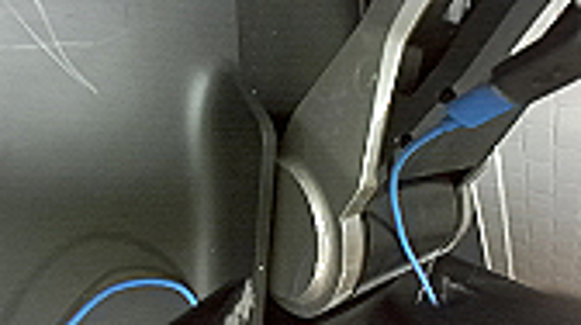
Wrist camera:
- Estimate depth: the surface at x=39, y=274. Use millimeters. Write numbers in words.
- one hundred seventy-one millimetres
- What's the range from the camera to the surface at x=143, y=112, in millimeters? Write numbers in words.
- one hundred ninety-four millimetres
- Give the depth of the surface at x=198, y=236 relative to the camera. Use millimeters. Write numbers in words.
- two hundred twenty-two millimetres
